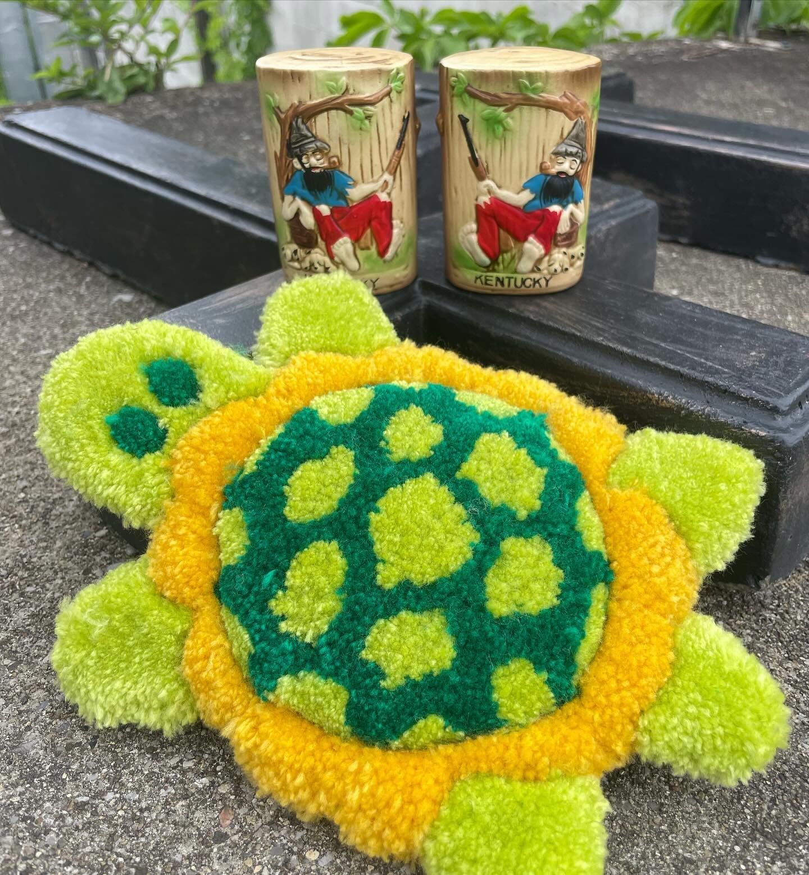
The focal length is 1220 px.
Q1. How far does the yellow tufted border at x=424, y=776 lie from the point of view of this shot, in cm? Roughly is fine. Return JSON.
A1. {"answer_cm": 53}

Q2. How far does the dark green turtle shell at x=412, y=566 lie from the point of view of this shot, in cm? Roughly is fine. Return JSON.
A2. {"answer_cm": 57}

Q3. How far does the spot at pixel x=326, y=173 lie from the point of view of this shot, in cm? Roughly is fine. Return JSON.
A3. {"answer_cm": 69}

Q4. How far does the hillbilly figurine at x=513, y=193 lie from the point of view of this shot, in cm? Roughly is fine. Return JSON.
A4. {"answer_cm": 69}

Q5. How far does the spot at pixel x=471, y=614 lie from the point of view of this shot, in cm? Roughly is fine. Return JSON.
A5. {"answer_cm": 56}

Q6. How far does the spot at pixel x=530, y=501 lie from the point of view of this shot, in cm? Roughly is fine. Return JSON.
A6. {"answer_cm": 58}

